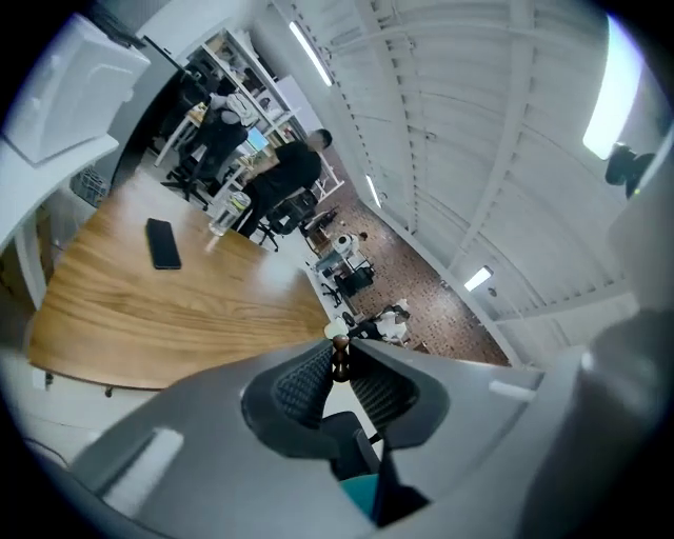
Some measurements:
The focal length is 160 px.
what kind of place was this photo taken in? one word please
office
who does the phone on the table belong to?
can't tell from the photo
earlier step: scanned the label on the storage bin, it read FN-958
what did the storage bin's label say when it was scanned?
it said FN-958
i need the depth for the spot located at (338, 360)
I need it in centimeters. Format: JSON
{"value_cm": 9.8}
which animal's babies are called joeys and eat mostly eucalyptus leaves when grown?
the koala
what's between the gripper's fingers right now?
it's got a small, shiny brown object pinched at the fingertips.
